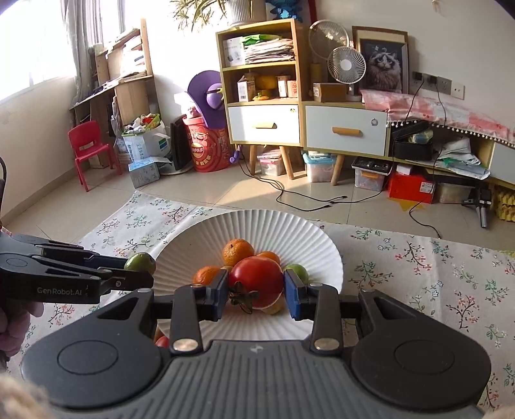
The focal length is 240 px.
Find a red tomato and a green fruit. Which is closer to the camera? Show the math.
Red tomato: at (260, 274), depth ≈ 12.8 cm
Green fruit: at (142, 262), depth ≈ 19.0 cm
Comparison: 12.8 < 19.0
Closer to the camera: red tomato
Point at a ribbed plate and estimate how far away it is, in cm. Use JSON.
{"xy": [297, 240], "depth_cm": 28.4}
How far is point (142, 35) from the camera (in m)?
1.217
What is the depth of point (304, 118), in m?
0.955
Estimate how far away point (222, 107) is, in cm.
116.3
